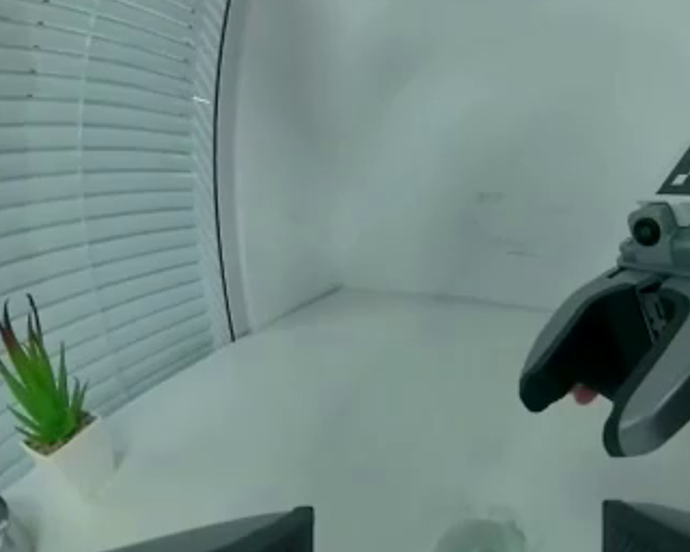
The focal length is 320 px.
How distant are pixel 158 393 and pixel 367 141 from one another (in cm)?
54.4

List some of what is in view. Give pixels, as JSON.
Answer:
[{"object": "small potted plant", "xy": [42, 402]}]

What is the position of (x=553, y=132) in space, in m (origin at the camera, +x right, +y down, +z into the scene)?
(0.336, -0.269, 0.480)

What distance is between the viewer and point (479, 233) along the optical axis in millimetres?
567

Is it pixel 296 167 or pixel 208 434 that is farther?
pixel 296 167

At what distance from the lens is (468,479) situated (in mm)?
187

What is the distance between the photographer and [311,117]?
584 mm

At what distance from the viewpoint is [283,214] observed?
55.2cm

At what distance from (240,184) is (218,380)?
25.8 cm

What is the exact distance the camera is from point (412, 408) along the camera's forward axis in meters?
0.28

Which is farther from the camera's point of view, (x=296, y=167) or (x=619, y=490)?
(x=296, y=167)

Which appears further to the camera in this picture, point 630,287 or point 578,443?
point 578,443

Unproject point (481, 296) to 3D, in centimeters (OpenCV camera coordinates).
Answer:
(25.6, 3.3, 58.0)

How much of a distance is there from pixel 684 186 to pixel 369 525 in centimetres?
28.2

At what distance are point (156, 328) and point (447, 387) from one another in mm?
347

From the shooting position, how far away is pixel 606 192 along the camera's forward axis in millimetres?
445

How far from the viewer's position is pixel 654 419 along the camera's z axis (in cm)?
7.2

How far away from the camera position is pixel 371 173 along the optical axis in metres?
0.65
